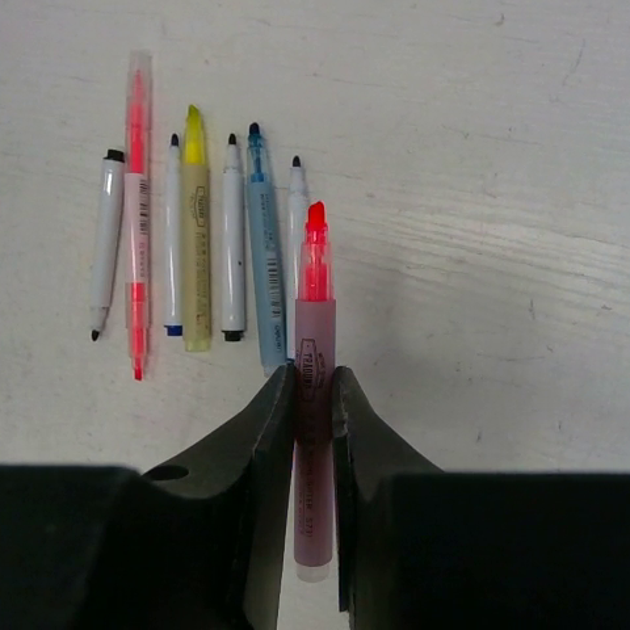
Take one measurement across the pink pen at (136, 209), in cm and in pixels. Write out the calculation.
Actual span ≈ 14.8 cm
Edges: (135, 378), (137, 51)
Apparent span = √((137 - 135)² + (378 - 51)²) = 327 px
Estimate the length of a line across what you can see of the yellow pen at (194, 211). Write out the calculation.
Actual span ≈ 10.6 cm
Edges: (192, 105), (197, 351)
Apparent span = √((197 - 192)² + (351 - 105)²) = 246 px
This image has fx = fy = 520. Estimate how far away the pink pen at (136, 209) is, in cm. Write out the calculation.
Distance = focal length × actual span / apparent span = 520 × 14.8 / 327 = 23.5 cm
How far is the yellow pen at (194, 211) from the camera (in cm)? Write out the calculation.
Distance = focal length × actual span / apparent span = 520 × 10.6 / 246 = 22.4 cm
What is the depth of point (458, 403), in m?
0.205
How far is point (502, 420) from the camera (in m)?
0.201
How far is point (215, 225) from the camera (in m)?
0.225
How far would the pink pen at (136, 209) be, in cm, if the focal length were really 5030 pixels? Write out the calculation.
Distance = focal length × actual span / apparent span = 5030 × 14.8 / 327 = 227.7 cm
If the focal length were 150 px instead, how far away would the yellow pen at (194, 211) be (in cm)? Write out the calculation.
Distance = focal length × actual span / apparent span = 150 × 10.6 / 246 = 6.5 cm
